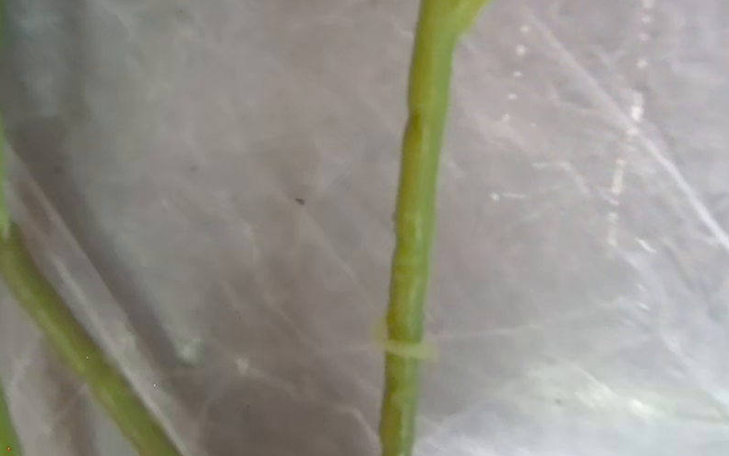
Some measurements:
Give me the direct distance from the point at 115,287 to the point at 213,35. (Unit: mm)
Approximately 40 mm.
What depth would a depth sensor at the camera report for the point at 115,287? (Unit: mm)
Approximately 101 mm.
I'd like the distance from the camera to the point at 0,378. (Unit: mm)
Approximately 103 mm.
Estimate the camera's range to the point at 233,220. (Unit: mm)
Approximately 100 mm.
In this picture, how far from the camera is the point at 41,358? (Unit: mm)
Approximately 103 mm.
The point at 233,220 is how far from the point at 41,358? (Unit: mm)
Approximately 38 mm.
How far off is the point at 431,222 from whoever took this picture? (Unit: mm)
Approximately 100 mm.
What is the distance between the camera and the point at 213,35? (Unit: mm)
Approximately 96 mm.
